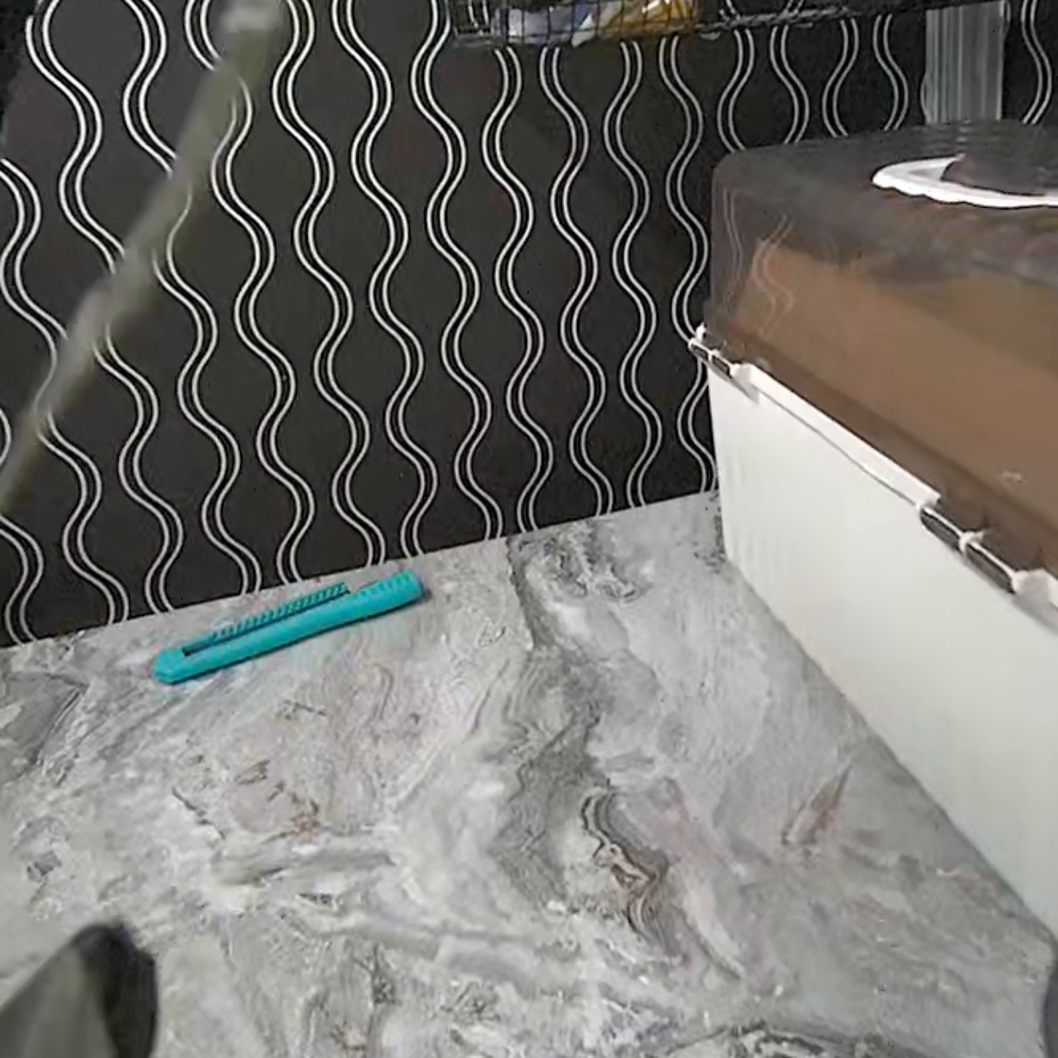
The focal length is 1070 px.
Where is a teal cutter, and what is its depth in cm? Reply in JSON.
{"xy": [332, 609], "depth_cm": 59.5}
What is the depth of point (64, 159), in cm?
61.7
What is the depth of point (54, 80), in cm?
60.6
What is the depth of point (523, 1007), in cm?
35.4
